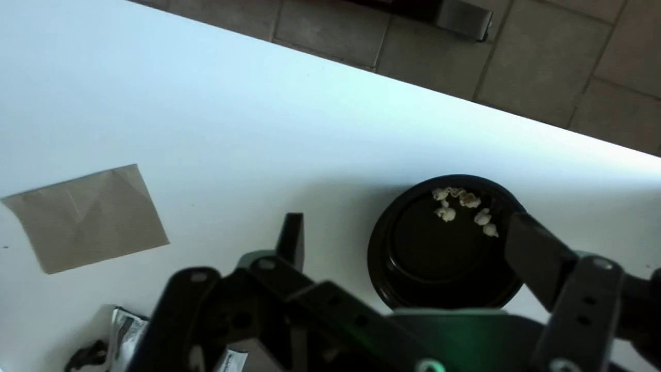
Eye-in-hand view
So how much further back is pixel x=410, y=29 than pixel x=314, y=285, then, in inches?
37.8 inches.

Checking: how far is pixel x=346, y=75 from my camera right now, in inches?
16.2 inches.

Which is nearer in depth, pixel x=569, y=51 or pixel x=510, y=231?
Pixel x=510, y=231.

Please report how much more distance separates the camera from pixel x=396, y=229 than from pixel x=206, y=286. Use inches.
13.8 inches.

